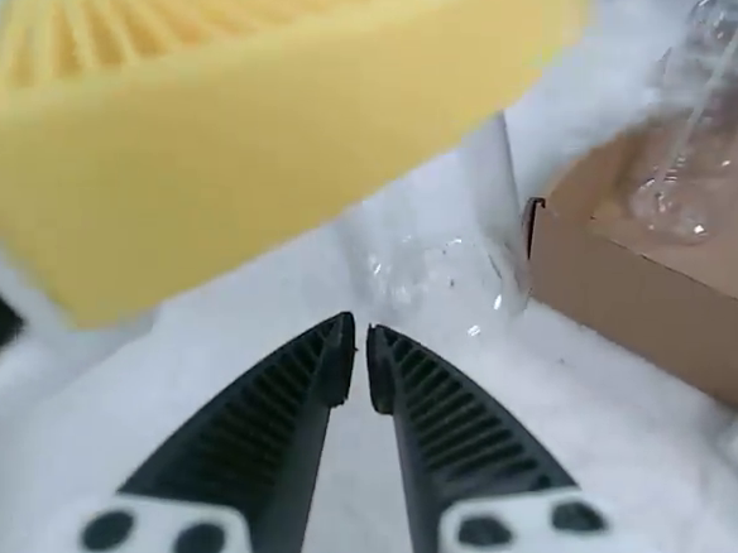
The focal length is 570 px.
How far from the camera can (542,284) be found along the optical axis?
0.230 m

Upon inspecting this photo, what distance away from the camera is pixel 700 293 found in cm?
17.3

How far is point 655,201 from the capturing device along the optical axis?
261 mm

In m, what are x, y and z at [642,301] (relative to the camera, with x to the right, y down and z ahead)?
(0.095, 0.009, 0.195)

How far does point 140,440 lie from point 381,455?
0.306 ft

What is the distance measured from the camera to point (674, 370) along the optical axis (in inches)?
8.23

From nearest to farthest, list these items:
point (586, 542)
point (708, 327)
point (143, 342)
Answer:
1. point (586, 542)
2. point (708, 327)
3. point (143, 342)

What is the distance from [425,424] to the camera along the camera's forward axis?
101 mm

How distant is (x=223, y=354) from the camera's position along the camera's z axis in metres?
0.249

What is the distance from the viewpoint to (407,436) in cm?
10.1

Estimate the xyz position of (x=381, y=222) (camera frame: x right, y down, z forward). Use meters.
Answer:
(0.006, -0.028, 0.296)

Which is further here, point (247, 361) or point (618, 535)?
point (247, 361)

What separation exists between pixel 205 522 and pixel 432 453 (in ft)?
0.120

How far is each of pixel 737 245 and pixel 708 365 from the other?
97 mm

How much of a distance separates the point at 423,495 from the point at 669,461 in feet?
0.493

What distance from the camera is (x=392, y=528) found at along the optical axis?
0.633 feet

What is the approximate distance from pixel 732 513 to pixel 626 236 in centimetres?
12.5

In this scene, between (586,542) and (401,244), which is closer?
(586,542)

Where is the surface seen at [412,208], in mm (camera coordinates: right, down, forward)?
(23, -36, 301)

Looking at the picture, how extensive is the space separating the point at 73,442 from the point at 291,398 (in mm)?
161

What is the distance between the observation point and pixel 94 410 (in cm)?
23.6

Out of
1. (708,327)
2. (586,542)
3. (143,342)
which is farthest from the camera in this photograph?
(143,342)

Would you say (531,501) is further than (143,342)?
No
